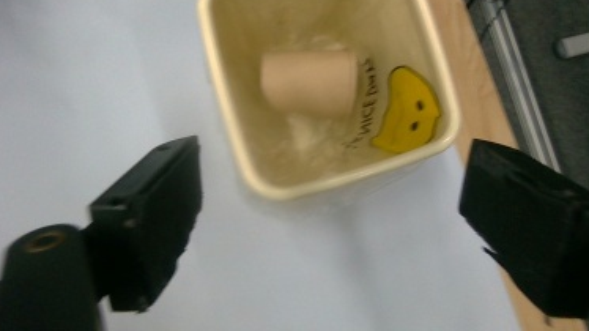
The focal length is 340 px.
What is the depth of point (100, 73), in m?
0.340
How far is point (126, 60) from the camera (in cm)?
34.6
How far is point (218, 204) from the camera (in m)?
0.347
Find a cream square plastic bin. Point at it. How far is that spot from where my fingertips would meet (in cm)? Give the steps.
Where the fingertips would meet: pixel (324, 161), depth ≈ 11.2 cm
Cream square plastic bin: pixel (333, 0), depth ≈ 29.3 cm
Forward = object depth − fingertip depth = 29.3 − 11.2 = 18.1 cm
Right of the fingertips ≈ 2.2 cm
Down from the fingertips ≈ -12.7 cm
Straight-line distance = √(forward² + right² + down²) = √(18.1² + 2.2² + (-12.7)²) = 22.2 cm
